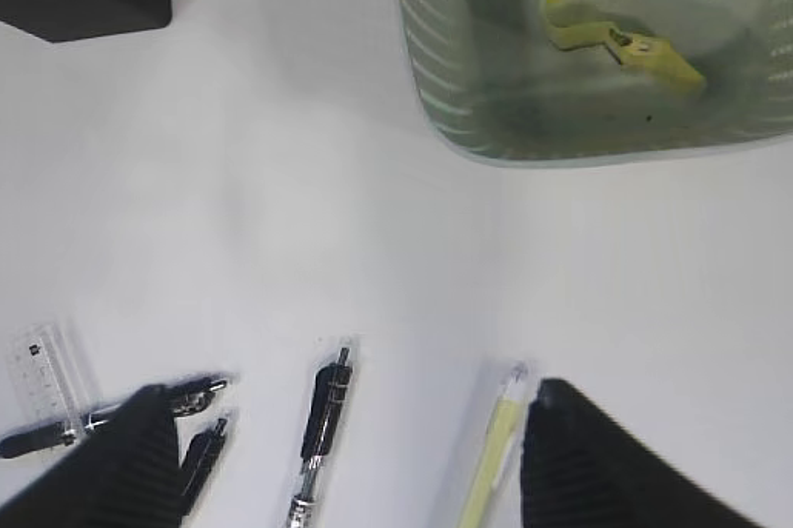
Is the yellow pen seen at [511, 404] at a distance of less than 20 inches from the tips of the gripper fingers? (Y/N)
Y
